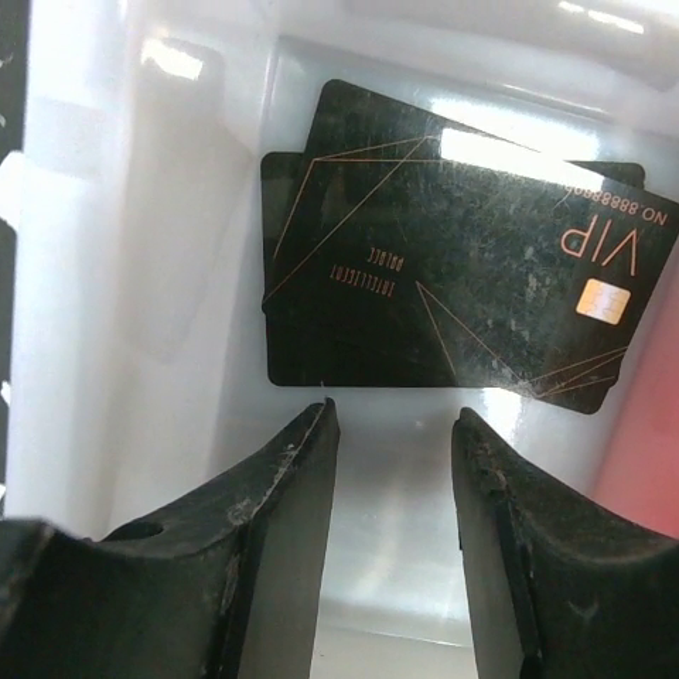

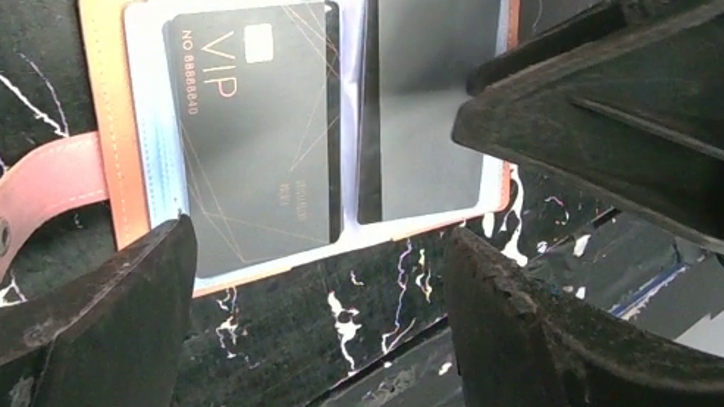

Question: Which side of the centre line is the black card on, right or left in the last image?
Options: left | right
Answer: left

